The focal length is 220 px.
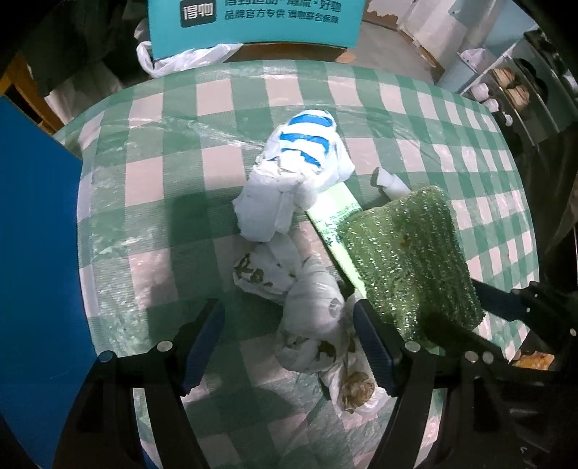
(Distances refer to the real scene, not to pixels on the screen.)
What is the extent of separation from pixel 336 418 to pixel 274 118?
24.4 centimetres

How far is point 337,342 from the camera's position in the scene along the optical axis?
0.105 meters

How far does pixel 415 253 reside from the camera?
118 mm

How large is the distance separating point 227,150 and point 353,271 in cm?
12.3

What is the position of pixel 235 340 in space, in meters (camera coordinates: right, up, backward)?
(-0.034, -0.063, -0.131)

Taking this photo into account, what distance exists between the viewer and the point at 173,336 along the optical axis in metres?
0.119

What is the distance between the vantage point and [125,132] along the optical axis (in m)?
0.125

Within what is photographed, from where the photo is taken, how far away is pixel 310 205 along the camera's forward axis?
0.429 ft

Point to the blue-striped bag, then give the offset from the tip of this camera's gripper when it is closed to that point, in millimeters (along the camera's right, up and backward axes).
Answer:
[306, 156], offset (11, 82, 15)

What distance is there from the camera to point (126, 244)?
0.390ft

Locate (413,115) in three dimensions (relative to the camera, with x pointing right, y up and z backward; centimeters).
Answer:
(14.1, 14.3, -18.8)

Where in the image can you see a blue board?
(36, 253)

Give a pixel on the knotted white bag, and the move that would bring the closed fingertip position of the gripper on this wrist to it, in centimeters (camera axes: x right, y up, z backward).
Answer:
(311, 325), offset (1.2, -0.6, 2.6)

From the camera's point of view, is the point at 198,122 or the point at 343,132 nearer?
the point at 198,122

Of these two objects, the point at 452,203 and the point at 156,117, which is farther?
the point at 452,203

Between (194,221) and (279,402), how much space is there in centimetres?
13.9

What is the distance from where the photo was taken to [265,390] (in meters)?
0.128

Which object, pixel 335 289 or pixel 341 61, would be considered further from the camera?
pixel 341 61

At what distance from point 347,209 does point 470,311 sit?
4.40 inches

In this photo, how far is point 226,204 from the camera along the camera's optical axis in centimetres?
14.4
